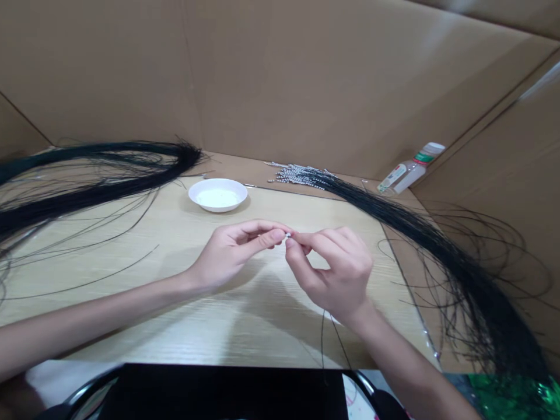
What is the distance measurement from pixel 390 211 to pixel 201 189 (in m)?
0.494

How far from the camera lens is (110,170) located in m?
0.436

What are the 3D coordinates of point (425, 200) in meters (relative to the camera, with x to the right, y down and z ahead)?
(0.444, -0.041, 0.551)

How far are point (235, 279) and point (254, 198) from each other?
25.3 cm

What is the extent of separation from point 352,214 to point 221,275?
38.6 cm

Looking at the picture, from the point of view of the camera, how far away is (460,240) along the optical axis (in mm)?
425

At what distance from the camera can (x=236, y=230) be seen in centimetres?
20.6

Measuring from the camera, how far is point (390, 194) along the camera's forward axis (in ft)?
1.912

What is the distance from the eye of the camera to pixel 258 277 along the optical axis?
12.18 inches

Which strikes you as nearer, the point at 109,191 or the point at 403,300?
the point at 403,300

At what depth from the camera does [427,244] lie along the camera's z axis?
42.1 cm

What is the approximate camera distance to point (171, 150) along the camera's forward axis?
53.4 cm

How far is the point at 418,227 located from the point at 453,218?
93 millimetres

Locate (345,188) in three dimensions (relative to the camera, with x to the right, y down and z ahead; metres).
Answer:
(0.196, -0.086, 0.544)

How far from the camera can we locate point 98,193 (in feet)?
1.270

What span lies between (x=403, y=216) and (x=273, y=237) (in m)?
0.458

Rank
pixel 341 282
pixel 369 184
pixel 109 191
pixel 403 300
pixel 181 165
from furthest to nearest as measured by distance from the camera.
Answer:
pixel 369 184 > pixel 181 165 > pixel 109 191 > pixel 403 300 > pixel 341 282

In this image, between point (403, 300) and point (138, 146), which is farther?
point (138, 146)

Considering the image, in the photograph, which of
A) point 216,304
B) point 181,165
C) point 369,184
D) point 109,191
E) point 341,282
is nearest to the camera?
point 341,282

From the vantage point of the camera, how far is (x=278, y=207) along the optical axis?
0.454 meters

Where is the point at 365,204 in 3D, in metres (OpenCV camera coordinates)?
(0.240, -0.022, 0.512)

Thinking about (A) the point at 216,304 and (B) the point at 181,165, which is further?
(B) the point at 181,165

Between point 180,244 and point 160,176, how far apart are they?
9.95 inches
